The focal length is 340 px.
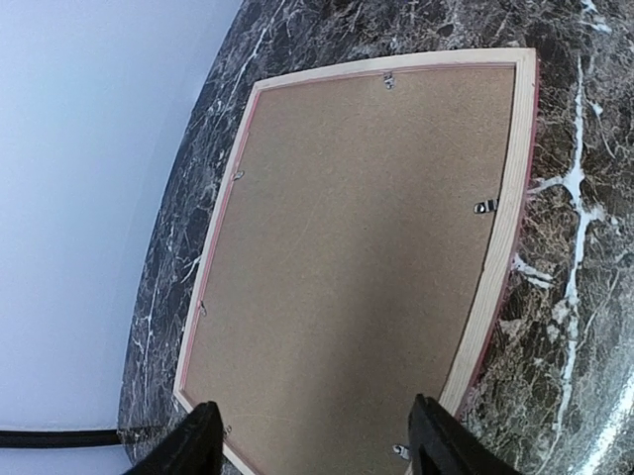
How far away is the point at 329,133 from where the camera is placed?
1.023 ft

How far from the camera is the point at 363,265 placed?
0.854 feet

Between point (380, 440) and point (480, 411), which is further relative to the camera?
point (380, 440)

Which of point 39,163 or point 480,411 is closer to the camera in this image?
point 480,411

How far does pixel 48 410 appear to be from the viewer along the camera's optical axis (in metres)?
0.524

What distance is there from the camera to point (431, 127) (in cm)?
23.9

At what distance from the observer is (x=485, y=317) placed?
0.184 meters

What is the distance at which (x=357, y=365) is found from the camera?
246 mm

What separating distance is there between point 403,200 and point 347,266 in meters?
0.069

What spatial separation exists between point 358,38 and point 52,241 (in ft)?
1.901

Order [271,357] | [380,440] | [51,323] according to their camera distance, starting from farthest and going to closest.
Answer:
[51,323]
[271,357]
[380,440]

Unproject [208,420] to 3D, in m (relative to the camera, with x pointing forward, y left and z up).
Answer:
(0.082, 0.027, -0.050)

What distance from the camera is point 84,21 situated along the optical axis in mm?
408

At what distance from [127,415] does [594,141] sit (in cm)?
81.8

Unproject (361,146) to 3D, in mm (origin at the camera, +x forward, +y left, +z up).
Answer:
(283, -45, 79)

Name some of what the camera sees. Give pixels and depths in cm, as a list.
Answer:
- brown backing board (367, 247): 26.1 cm

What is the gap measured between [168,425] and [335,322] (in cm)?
37.1

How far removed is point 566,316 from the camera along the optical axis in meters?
0.163
